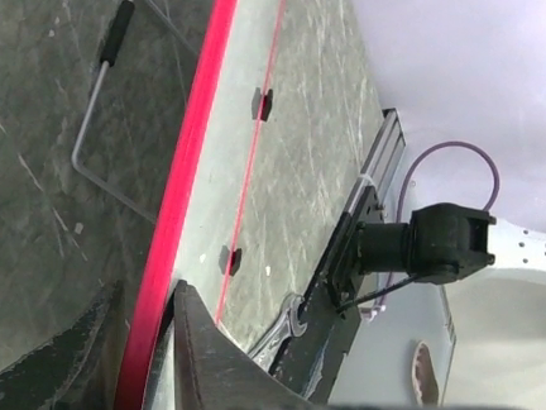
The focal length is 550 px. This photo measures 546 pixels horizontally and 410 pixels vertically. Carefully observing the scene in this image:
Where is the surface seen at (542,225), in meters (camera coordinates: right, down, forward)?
(0.429, 0.036, 0.973)

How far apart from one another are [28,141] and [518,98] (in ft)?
2.456

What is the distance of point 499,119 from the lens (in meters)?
0.887

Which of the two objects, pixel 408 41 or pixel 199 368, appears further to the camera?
pixel 408 41

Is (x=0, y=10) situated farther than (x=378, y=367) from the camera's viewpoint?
No

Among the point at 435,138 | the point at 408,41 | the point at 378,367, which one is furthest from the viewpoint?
the point at 435,138

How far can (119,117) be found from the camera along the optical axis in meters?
0.373

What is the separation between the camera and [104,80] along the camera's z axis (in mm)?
361

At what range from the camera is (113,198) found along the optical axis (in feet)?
1.188

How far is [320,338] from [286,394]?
57.0 cm

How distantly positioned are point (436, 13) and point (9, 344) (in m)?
0.739

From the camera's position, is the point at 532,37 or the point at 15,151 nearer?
the point at 15,151

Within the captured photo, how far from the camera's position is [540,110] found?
86.2 cm

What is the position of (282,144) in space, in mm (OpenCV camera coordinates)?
(7, -62, 586)

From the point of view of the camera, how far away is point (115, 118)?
0.369 m

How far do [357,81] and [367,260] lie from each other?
0.834 feet

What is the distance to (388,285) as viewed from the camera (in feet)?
2.671

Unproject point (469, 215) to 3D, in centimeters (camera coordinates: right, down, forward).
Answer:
(21.6, 1.3, 66.0)

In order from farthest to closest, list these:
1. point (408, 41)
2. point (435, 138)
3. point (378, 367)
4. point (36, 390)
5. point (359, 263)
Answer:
point (435, 138) → point (408, 41) → point (378, 367) → point (359, 263) → point (36, 390)

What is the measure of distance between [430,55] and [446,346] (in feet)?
1.973

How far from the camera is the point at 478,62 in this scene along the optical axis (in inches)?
33.39

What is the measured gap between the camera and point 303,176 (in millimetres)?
626

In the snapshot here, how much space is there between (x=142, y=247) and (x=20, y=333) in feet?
0.387
